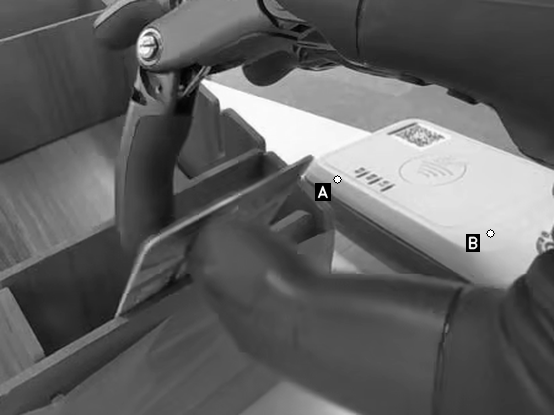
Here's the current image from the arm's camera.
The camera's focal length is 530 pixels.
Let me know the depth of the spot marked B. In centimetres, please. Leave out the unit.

23.1

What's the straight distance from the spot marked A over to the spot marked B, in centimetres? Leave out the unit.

7.3

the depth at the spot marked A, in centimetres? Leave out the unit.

27.1

